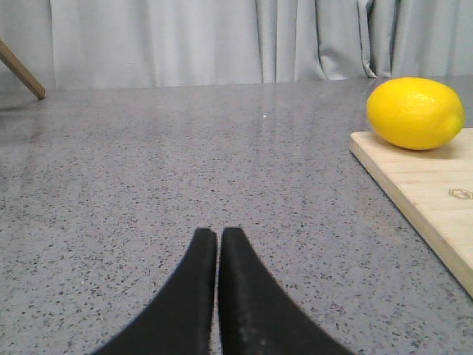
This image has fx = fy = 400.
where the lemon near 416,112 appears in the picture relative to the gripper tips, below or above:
above
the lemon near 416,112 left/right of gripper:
right
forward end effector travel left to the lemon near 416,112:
23.0 centimetres
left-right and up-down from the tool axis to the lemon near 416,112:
right 17.0 centimetres / down 2.5 centimetres
